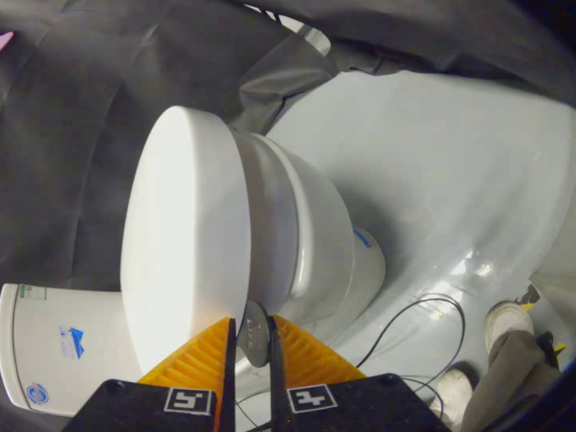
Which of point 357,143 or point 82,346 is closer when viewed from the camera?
point 82,346

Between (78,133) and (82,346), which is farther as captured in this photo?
(78,133)

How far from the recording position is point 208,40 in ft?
1.93

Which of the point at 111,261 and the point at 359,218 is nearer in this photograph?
the point at 359,218

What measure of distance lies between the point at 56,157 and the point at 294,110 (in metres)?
0.83

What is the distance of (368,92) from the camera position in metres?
0.59

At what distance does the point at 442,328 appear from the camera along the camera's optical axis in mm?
340

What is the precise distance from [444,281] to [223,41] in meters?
0.94

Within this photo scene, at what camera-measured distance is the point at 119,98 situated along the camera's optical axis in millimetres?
607

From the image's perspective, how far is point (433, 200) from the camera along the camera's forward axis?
17.23 inches

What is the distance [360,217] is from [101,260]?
996mm

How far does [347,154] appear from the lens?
609 millimetres

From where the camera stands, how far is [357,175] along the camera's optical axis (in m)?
0.57

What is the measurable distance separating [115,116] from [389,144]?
820mm

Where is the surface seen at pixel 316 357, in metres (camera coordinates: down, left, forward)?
(0.068, -0.014, 0.092)

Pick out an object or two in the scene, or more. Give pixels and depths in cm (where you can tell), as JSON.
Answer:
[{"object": "smooth white oval toilet lid", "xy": [184, 238]}, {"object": "pale glossy floor", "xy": [449, 167], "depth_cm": 42.4}, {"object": "glossy white ceramic toilet bowl", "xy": [318, 238]}, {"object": "white rectangular cistern", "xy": [53, 345]}]

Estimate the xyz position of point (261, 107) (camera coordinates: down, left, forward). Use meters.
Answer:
(-0.461, 0.084, 0.863)

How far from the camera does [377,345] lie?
0.41m
